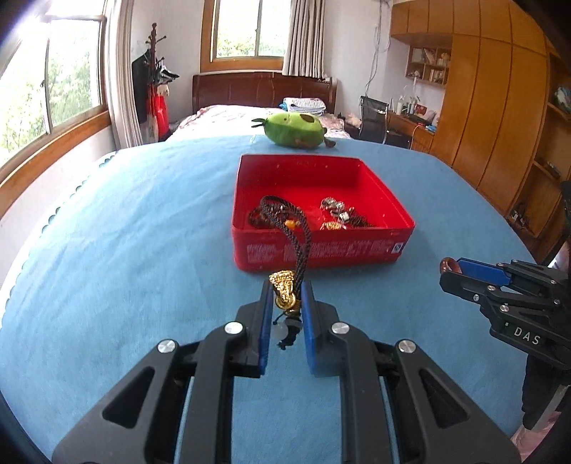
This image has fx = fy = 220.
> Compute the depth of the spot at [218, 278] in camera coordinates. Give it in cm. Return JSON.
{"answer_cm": 26.5}
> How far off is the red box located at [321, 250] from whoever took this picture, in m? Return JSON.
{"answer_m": 0.269}
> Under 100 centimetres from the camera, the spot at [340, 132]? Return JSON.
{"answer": false}
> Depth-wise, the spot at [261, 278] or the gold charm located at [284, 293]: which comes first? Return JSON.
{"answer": "gold charm located at [284, 293]"}
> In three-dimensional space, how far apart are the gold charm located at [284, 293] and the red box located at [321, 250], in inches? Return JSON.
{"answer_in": 6.3}
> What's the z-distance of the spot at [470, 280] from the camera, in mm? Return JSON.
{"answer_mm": 119}
